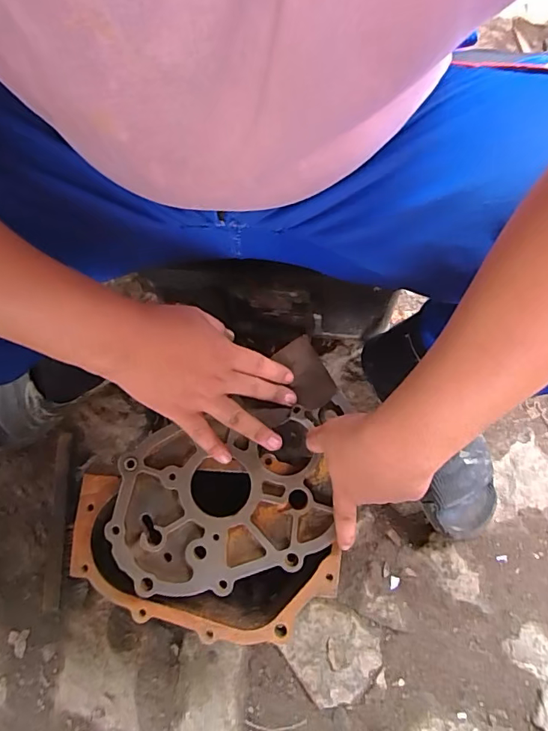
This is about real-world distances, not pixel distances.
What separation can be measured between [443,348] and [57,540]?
0.619 metres

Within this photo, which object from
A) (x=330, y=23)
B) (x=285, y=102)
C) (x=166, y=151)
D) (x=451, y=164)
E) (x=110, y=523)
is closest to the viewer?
(x=330, y=23)

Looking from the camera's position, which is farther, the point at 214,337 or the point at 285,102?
the point at 214,337

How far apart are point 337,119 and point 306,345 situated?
0.253 m

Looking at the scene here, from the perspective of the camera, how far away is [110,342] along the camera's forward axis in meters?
0.374

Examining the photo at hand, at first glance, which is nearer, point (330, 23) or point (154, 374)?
point (330, 23)

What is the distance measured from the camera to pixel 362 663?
0.652 m

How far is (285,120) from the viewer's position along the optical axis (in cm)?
26.6

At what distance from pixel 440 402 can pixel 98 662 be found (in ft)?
2.038

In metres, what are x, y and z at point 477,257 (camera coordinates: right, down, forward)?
(0.153, -0.081, 0.357)

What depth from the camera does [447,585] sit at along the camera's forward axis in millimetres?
684

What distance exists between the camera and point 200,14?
196 millimetres

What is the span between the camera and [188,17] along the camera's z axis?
0.648 feet

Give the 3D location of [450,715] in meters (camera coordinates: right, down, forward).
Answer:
(0.236, 0.466, 0.635)

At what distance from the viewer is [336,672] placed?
0.644 metres

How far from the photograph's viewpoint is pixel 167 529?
47.4cm

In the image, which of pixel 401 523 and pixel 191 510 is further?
pixel 401 523

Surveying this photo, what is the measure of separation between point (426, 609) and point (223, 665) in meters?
0.292

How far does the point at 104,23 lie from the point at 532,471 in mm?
771

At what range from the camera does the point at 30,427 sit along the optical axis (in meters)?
0.724

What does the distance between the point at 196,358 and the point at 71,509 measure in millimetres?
434

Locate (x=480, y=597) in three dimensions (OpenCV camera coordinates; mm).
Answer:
(295, 332, 681)

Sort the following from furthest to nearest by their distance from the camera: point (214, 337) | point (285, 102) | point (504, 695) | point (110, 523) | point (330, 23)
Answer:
point (504, 695), point (110, 523), point (214, 337), point (285, 102), point (330, 23)
